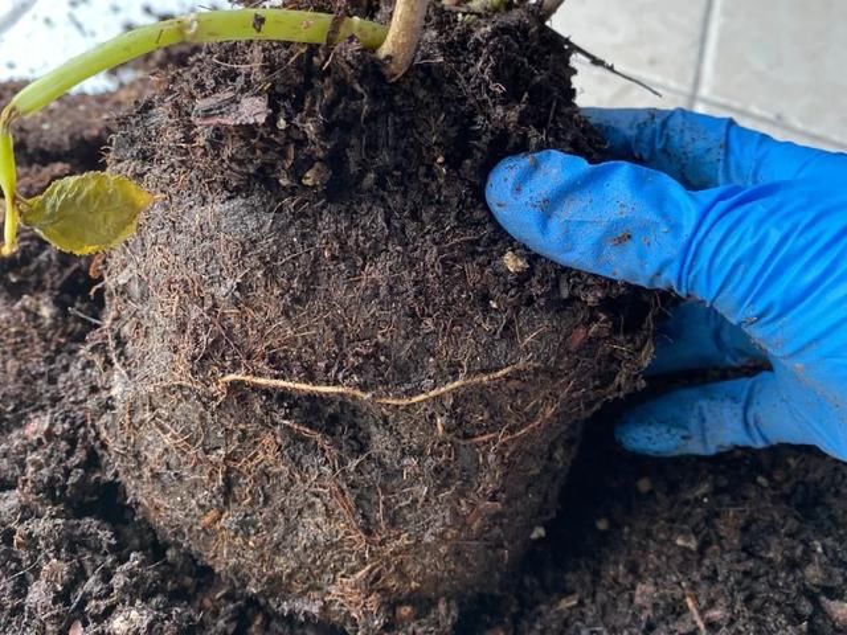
Quick check: width of the exposed root near x=368, y=396?

0.2 cm

How much length does the exposed root near x=368, y=396 have?

7.9 cm

For this photo, is the plant stem near x=193, y=33 or the exposed root near x=368, y=396 closer to the camera?

the plant stem

